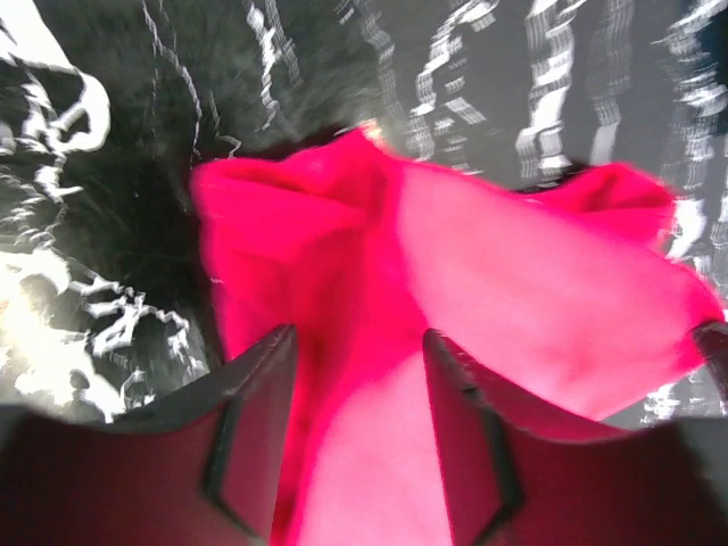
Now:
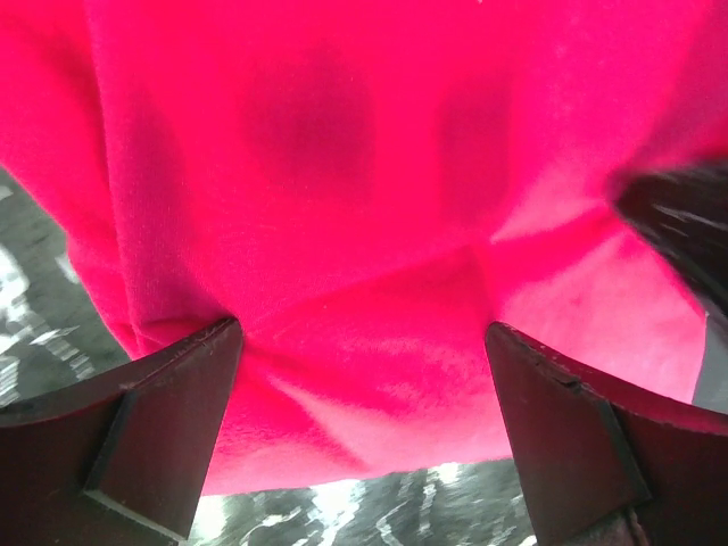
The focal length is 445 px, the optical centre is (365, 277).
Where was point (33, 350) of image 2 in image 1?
out of view
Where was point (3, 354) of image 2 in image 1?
out of view
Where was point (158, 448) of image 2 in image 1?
on the gripper
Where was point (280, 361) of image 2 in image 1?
out of view
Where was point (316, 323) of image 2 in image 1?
out of view
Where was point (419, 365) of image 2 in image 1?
out of view
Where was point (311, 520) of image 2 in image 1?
out of view
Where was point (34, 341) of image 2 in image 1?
out of view
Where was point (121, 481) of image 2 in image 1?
on the gripper
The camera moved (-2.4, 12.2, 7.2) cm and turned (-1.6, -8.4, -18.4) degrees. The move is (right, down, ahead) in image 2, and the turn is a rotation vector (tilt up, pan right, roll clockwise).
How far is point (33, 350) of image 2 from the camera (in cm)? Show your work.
Match in image 1: out of view, so can't triangulate
Depth by eye ≈ 14.7 cm
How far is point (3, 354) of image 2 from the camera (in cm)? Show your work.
Match in image 1: out of view, so can't triangulate
Depth by eye ≈ 14.6 cm
